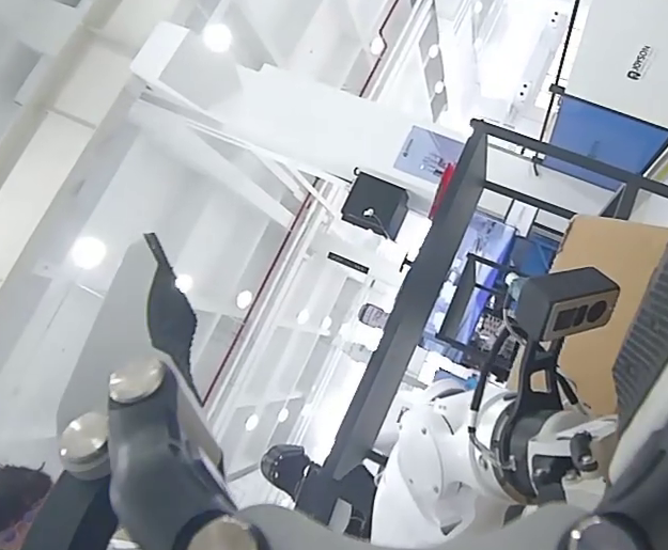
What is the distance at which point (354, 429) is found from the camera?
1000mm

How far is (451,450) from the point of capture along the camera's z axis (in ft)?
1.346

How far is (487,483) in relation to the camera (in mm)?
378

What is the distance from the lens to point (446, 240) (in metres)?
1.132

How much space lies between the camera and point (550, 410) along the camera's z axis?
347 millimetres

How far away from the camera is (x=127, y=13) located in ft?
13.842

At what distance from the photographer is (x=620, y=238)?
485 mm

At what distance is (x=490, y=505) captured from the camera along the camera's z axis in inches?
15.24
